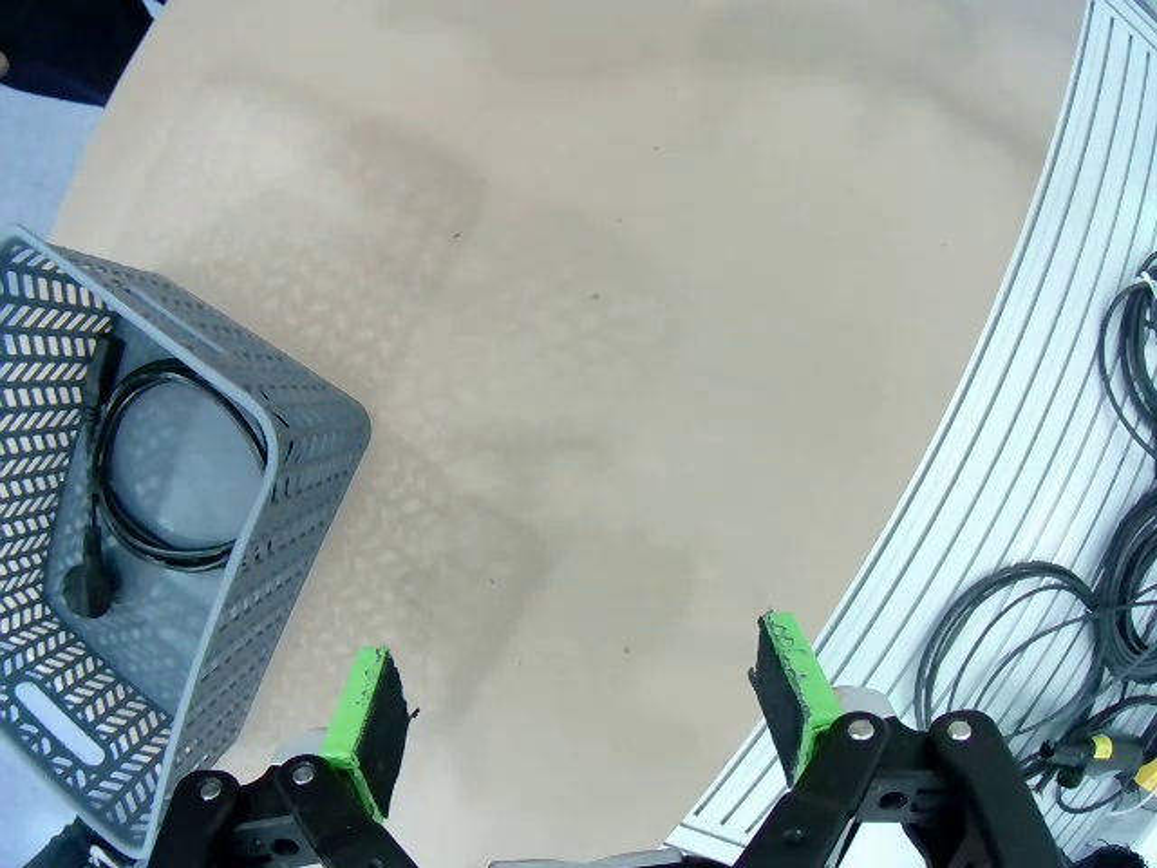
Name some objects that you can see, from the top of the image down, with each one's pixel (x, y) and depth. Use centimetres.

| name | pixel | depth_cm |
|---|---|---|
| black power cable | [134, 536] | 35.8 |
| black power cable | [1130, 554] | 46.0 |
| black power cable | [1058, 579] | 47.9 |
| gray plastic basket | [116, 749] | 32.2 |

